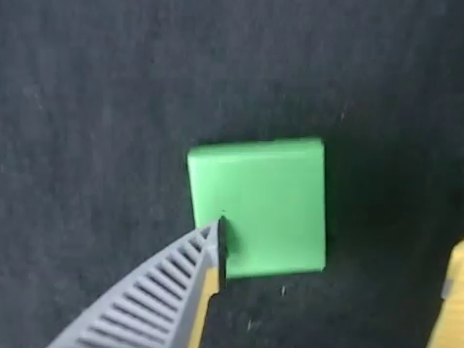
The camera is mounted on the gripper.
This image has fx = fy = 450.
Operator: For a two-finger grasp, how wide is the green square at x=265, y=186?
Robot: 33 millimeters
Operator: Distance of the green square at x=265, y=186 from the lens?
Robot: 109 millimeters
